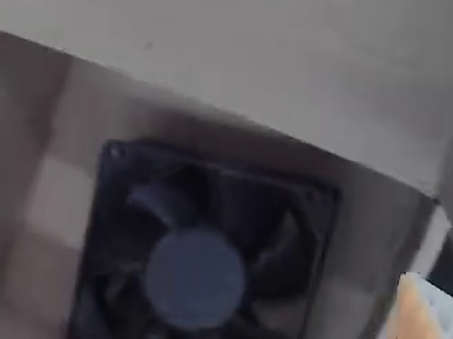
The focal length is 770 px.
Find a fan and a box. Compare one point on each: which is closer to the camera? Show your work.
Fan: pixel (199, 243), depth ≈ 28.6 cm
Box: pixel (313, 2), depth ≈ 18.1 cm
Compare the depths: 18.1 < 28.6
Closer to the camera: box
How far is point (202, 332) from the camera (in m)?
0.29
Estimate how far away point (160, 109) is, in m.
0.32
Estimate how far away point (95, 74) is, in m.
0.33
